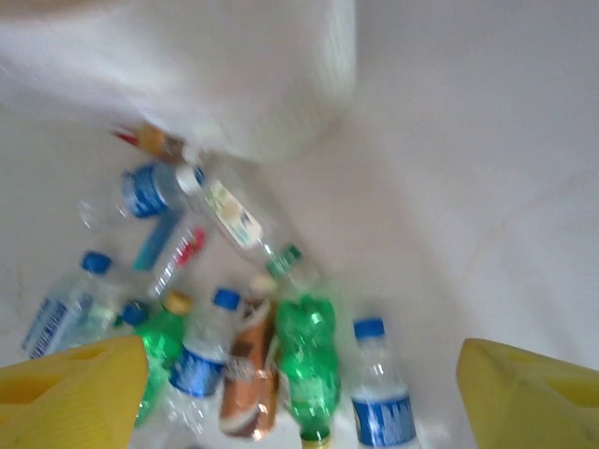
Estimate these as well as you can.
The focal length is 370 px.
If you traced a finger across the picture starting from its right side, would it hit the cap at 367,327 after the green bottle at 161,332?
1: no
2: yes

1

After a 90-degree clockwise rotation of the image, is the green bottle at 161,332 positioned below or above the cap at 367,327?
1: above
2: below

1

